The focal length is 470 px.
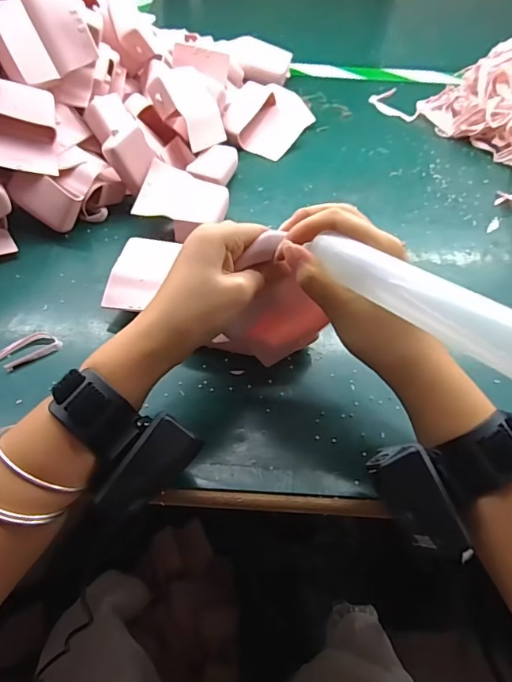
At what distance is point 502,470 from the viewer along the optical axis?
26.8 centimetres

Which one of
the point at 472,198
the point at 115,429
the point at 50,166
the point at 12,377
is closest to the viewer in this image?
the point at 115,429

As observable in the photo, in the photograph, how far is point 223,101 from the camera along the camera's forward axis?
22.58 inches

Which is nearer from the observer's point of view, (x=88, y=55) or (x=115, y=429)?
(x=115, y=429)

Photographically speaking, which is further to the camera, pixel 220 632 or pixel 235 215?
pixel 220 632

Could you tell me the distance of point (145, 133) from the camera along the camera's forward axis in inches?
20.08

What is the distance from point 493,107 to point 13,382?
0.62 meters

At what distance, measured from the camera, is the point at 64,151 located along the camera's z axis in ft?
1.56

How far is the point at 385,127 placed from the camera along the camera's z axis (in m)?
0.67

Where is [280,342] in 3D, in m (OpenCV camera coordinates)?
(0.017, 0.003, 0.360)

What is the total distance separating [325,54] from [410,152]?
142.6 cm

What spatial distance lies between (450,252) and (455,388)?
0.25 meters

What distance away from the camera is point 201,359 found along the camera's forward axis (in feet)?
1.23

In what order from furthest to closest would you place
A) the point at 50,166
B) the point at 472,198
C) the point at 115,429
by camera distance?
the point at 472,198
the point at 50,166
the point at 115,429

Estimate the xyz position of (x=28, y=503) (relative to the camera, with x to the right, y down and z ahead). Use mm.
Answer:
(-130, 92, 243)

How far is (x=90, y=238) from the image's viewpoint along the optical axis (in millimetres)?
468

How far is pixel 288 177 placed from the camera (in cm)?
57.3

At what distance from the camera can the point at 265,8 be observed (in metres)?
1.75

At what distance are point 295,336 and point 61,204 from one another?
0.26m

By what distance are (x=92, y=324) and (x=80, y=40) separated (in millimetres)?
288

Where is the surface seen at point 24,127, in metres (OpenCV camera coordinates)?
(-0.221, -0.200, 0.448)

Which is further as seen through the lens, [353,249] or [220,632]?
[220,632]

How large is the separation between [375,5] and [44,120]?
163.9cm
